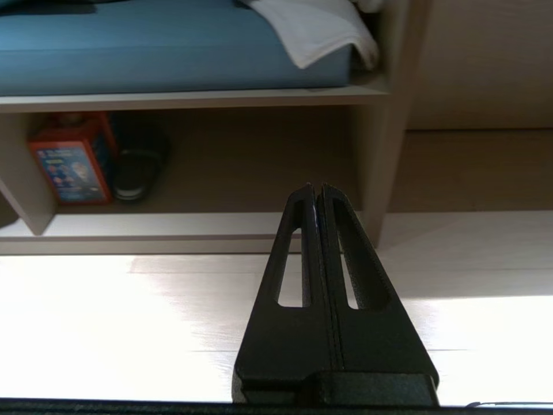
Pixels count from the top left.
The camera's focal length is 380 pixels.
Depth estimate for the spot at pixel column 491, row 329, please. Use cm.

76.7

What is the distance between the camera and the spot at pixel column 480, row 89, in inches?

44.9

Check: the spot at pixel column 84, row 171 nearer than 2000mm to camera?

Yes

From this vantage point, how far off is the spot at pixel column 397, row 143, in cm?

69.6

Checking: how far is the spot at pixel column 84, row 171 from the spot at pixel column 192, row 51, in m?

0.459

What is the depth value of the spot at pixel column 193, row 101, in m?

0.649

